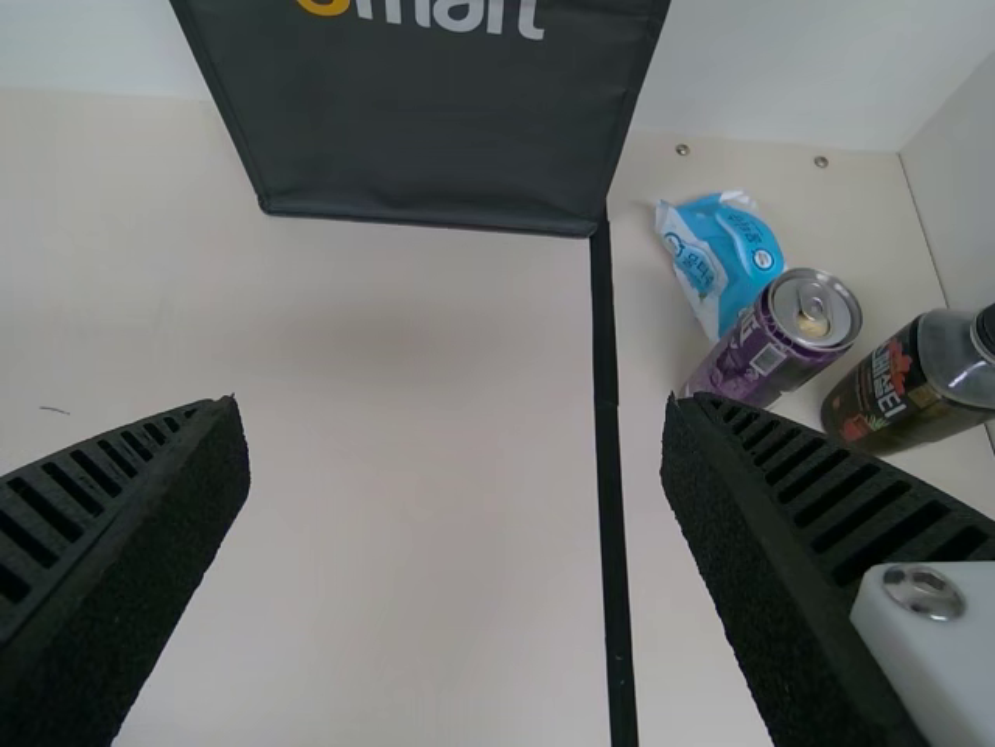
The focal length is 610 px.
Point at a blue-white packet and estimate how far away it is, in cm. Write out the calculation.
Position in the image: (726, 252)
Edge pixels: (678, 275), (769, 232)
Size in pixels = sqrt((769 - 678)^2 + (275 - 232)^2) = 101 px
Actual size: about 7.7 cm
Depth = focal length * actual size / size in pixels = 610 * 7.7 / 101 = 46.5 cm
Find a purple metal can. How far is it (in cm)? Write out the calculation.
Position in the image: (802, 319)
Edge pixels: (740, 316), (806, 382)
Size in pixels = sqrt((806 - 740)^2 + (382 - 316)^2) = 93 px
Actual size: about 5.4 cm
Depth = focal length * actual size / size in pixels = 610 * 5.4 / 93 = 35.4 cm
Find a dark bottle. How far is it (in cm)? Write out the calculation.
Position in the image: (924, 388)
Edge pixels: (899, 331), (930, 441)
Size in pixels = sqrt((930 - 899)^2 + (441 - 331)^2) = 114 px
Actual size: about 7.5 cm
Depth = focal length * actual size / size in pixels = 610 * 7.5 / 114 = 40.1 cm
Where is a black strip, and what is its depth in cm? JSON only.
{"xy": [602, 296], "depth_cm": 50.9}
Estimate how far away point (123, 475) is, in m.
0.086
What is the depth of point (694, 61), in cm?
52.7
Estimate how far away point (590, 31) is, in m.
0.364
